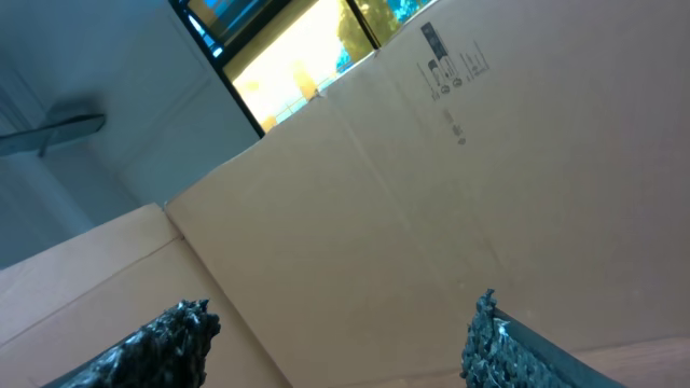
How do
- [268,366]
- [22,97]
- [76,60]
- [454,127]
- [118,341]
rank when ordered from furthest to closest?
1. [22,97]
2. [76,60]
3. [268,366]
4. [118,341]
5. [454,127]

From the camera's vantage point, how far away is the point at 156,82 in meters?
3.136

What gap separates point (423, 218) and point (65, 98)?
4166 mm

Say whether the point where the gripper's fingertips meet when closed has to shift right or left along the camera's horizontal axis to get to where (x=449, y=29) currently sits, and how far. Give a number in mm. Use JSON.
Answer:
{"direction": "right", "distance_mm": 189}

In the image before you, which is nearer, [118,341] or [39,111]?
[118,341]

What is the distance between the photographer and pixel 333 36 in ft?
9.083

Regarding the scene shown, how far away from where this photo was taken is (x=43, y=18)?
10.567ft

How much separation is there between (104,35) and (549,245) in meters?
3.817

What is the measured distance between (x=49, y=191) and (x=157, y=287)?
11.143ft

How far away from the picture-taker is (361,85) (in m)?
0.713

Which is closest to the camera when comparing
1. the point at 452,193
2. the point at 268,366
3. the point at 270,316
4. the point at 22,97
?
the point at 452,193

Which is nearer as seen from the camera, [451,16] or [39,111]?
[451,16]

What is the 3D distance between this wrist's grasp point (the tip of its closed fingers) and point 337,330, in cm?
97.1

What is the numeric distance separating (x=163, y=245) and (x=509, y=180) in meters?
1.053

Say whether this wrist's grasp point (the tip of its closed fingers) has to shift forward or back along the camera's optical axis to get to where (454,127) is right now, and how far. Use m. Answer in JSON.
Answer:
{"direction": "forward", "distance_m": 0.579}

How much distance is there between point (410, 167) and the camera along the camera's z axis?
738 millimetres

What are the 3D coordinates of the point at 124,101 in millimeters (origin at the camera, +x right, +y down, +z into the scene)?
(-2076, -867, 3313)

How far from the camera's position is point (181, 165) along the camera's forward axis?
3402mm

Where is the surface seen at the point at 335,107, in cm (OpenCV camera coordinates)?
(-1.3, -18.3, 75.2)

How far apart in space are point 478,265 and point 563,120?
336mm

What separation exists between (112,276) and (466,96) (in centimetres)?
104.4

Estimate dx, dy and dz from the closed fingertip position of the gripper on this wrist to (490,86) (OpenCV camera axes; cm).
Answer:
(26.5, -22.4, 52.8)

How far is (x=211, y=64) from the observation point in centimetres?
297.3

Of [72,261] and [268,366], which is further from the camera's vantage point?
[268,366]

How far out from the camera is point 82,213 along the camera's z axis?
11.839 feet

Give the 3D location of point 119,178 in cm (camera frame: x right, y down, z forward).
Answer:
(-237.1, -15.2, 369.6)

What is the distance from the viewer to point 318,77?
2.922 m
